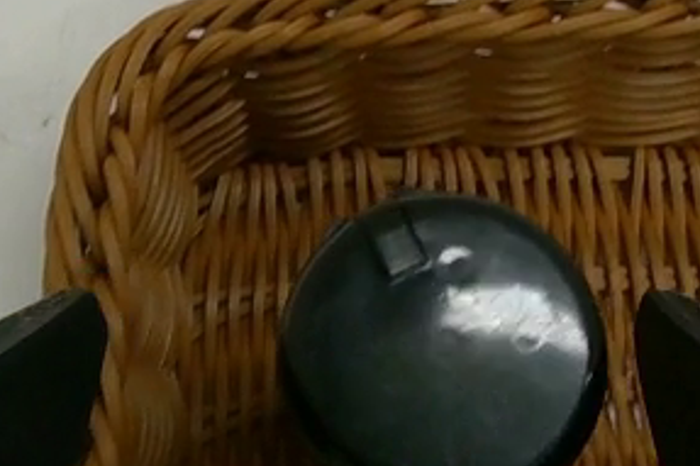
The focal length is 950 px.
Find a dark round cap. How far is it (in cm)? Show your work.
Position in the image: (442, 354)
Edge pixels: (312, 256), (577, 455)
Apparent span = sqrt((577 - 312)^2 + (455 - 256)^2) = 331 px
True span ≈ 4.1 cm
Distance = focal length * true span / apparent span = 950 * 4.1 / 331 = 11.8 cm
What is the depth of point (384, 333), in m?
0.12
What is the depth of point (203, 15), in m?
0.19
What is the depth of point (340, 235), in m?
0.12
